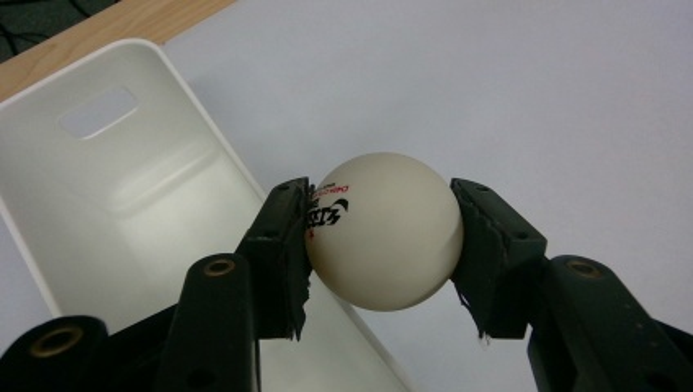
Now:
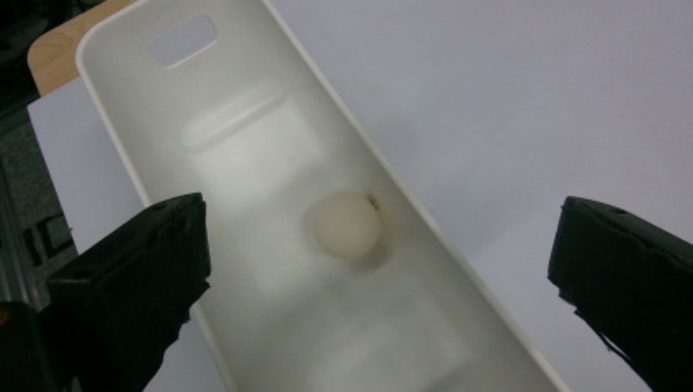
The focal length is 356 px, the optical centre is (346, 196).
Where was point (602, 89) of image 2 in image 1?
[517, 134]
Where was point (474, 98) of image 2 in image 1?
[403, 148]
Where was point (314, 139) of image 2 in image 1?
[248, 197]
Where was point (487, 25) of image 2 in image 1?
[412, 75]
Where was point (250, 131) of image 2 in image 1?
[182, 192]
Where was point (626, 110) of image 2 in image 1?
[540, 153]
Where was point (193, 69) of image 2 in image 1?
[114, 137]
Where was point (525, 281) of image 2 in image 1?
[458, 328]
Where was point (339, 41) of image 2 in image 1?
[270, 95]
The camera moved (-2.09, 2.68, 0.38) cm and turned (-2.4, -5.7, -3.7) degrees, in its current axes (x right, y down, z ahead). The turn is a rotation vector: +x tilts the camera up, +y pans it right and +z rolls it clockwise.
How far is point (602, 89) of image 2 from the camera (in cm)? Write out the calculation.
Same point in image 1: (517, 134)
Lens distortion: small
With the camera's turn undone = (517, 134) rotated by (2.4, 5.7, 3.7) degrees = (569, 128)
Parallax in y = 128 - 89 = 39 px
Pixels from centre = 128 - 196 = -68 px
Depth = (focal length * move down - pixels from centre * move ahead) / parallax = (356 * 2.68 - (-68) * 0.38) / 39 = (954.08 - (-25.84)) / 39 = 979.92 / 39 = 25.1 cm
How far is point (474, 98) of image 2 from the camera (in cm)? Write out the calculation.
Same point in image 1: (403, 148)
Lens distortion: small
With the camera's turn undone = (403, 148) rotated by (2.4, 5.7, 3.7) degrees = (444, 137)
Parallax in y = 137 - 98 = 39 px
Pixels from centre = 137 - 196 = -59 px
Depth = (focal length * move down - pixels from centre * move ahead) / parallax = (356 * 2.68 - (-59) * 0.38) / 39 = (954.08 - (-22.42)) / 39 = 976.5 / 39 = 25.0 cm
